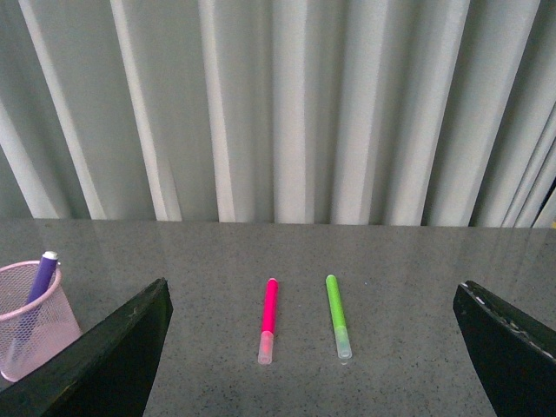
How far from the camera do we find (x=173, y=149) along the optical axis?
61.5 centimetres

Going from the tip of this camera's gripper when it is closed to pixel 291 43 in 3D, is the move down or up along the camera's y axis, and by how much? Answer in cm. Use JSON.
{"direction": "up", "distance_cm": 26.5}

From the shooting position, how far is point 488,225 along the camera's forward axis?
644mm

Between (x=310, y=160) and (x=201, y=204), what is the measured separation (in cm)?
24.5

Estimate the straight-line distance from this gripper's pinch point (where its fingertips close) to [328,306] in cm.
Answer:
38.2

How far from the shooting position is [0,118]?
21.83 inches

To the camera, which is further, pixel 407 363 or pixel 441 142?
pixel 441 142

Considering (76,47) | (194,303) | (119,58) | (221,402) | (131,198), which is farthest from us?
(131,198)

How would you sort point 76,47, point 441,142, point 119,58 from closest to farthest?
point 76,47, point 119,58, point 441,142

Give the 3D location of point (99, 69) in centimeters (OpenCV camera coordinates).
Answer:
(-28.6, -22.9, 54.8)

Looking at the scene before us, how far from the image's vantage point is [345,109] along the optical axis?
1.841ft

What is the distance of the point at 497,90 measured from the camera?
1.672 ft

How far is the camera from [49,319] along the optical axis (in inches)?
13.59

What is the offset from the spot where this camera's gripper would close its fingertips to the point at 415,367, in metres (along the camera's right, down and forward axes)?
(0.144, 0.149, 0.279)

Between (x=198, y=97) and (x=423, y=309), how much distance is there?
48.0cm

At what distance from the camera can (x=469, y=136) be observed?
555 mm

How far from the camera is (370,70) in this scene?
19.82 inches

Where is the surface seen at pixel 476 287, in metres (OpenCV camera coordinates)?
(0.053, 0.020, 0.092)

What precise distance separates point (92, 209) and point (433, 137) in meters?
0.630

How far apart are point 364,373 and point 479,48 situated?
479 millimetres

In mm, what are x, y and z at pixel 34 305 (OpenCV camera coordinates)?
(-225, 86, 316)

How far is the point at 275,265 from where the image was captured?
545 mm

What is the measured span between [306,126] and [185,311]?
330 millimetres

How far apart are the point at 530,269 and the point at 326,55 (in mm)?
460

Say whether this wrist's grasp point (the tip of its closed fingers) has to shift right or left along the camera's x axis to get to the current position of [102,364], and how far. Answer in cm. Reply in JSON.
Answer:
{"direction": "left", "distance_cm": 4.3}

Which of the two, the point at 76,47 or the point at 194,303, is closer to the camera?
the point at 194,303

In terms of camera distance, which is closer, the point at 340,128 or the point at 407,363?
the point at 407,363
